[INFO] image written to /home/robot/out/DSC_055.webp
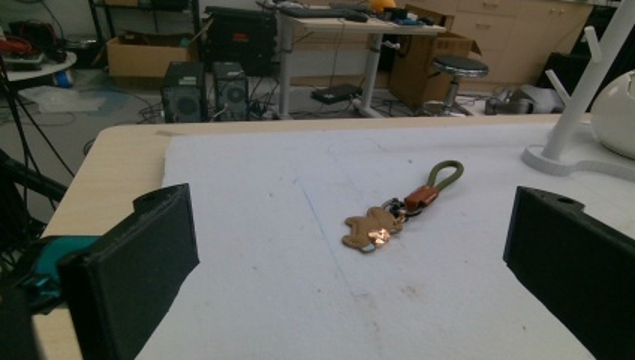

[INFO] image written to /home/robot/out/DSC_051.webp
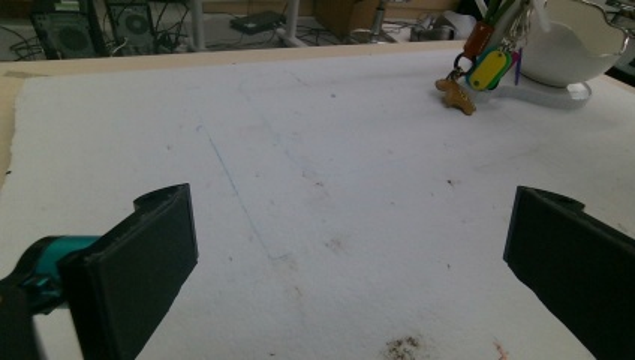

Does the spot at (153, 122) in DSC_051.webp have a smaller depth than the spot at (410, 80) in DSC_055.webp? yes
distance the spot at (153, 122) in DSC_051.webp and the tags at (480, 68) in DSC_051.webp 34.5 centimeters
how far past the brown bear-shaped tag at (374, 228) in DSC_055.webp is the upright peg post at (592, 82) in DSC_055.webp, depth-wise 8.4 centimeters
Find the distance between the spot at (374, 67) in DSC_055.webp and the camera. 203.5 centimeters
